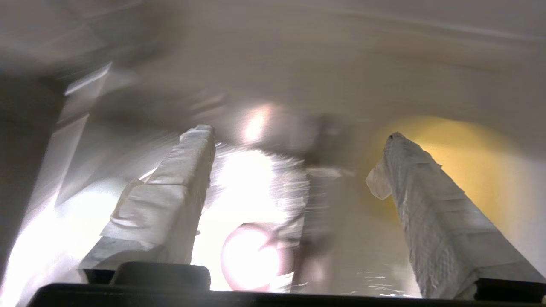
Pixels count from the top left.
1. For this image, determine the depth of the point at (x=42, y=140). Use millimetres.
463 millimetres
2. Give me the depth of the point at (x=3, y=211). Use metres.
0.427 metres
